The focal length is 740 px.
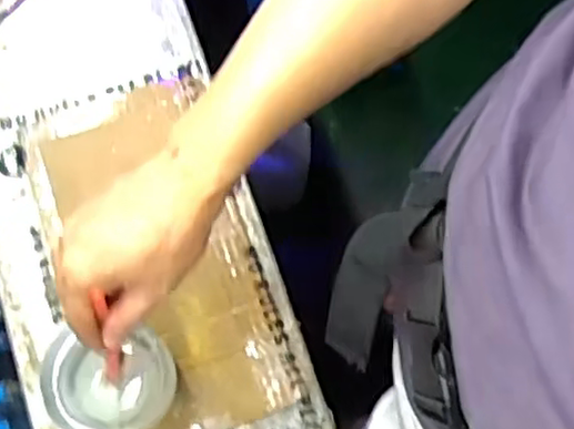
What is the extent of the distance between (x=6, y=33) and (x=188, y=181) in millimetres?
385

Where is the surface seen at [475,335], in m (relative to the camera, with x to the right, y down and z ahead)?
(0.086, 0.055, 0.336)

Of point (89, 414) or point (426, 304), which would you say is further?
point (89, 414)

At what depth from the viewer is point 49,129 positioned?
68.2 centimetres

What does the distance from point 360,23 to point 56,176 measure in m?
0.367

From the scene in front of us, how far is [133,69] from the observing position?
2.289 ft

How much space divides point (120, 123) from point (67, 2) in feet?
0.469

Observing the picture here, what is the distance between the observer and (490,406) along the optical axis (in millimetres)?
325

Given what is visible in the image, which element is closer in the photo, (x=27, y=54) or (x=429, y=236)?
(x=429, y=236)

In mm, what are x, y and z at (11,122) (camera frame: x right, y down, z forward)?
(-251, -84, 685)

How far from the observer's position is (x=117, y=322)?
1.506ft

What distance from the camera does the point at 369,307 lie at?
405 millimetres

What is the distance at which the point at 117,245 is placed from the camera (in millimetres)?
419

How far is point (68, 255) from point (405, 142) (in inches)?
39.43

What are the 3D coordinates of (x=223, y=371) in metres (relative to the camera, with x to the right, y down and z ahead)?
(-0.053, 0.133, 0.629)

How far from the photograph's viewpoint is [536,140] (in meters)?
0.321

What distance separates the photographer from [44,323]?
2.089ft

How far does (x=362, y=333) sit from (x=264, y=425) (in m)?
0.241

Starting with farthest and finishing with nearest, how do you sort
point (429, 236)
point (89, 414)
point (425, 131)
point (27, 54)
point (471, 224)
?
1. point (425, 131)
2. point (27, 54)
3. point (89, 414)
4. point (429, 236)
5. point (471, 224)

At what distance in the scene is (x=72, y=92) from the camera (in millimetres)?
694

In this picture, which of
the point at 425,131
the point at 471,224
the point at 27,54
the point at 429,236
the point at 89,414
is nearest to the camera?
the point at 471,224

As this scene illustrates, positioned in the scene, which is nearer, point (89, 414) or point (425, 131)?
point (89, 414)

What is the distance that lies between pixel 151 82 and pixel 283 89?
1.042 feet
